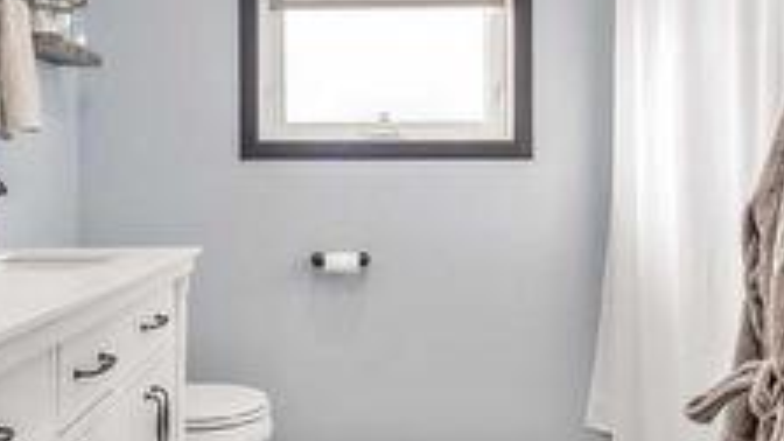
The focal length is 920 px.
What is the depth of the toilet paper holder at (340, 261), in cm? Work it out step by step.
Endpoints: (309, 264), (370, 262)
Real span: about 20.3 cm
Apparent span = sqrt((370 - 309)^2 + (264 - 262)^2) = 61 px
Depth = focal length * real span / apparent span = 920 * 20.3 / 61 = 306.2 cm
